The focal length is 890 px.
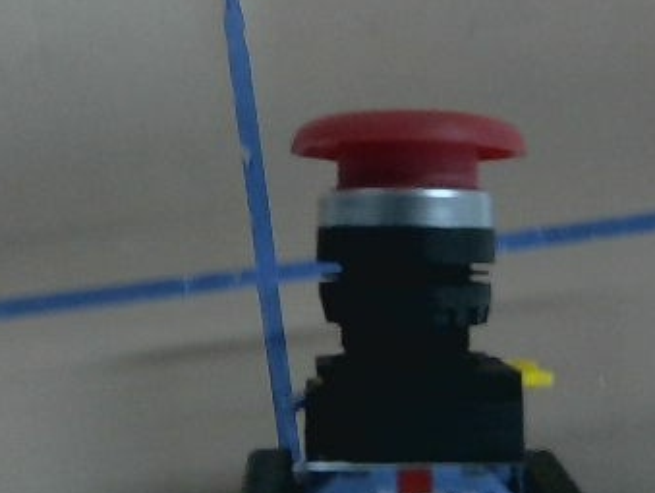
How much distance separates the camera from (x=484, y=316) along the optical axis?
0.478 feet

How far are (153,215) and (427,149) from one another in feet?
0.984

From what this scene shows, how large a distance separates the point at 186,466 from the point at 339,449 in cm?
32.5

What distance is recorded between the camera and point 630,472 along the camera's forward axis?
0.448m

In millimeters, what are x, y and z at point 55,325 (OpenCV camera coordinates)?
(-130, 37, 433)

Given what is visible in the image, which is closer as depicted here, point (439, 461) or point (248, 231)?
point (439, 461)

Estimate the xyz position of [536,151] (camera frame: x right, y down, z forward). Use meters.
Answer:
(0.100, -0.045, 0.425)

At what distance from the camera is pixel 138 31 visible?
0.415 m

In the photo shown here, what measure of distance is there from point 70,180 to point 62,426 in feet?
0.388

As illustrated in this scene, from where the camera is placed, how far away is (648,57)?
0.420 metres

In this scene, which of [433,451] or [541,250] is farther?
[541,250]

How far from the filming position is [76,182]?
42.4 centimetres

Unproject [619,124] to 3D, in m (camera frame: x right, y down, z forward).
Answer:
(0.140, -0.059, 0.424)

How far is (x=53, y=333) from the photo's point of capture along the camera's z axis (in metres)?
0.434

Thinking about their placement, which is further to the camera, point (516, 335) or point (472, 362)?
point (516, 335)

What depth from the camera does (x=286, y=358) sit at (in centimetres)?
43.7

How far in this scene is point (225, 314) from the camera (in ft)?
1.423

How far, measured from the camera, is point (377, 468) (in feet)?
0.442

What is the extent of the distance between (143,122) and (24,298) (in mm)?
102

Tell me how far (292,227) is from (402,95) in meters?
0.082
